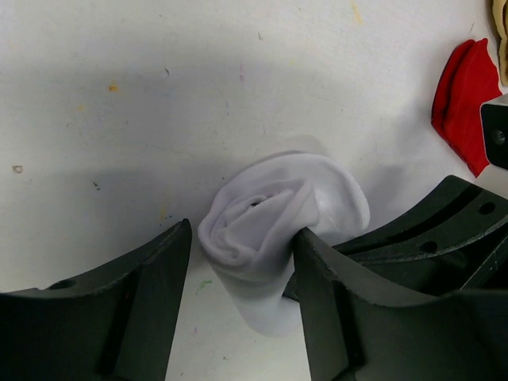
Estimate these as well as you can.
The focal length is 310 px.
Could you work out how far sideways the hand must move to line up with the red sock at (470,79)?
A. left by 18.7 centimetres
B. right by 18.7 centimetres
B.
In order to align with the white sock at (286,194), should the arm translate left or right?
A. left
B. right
B.
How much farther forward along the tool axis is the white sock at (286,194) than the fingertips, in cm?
1.1 centimetres
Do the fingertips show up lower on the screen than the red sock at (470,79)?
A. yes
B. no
A.
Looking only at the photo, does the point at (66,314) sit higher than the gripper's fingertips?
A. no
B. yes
A.
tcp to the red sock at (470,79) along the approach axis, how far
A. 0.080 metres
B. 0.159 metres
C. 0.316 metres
B.
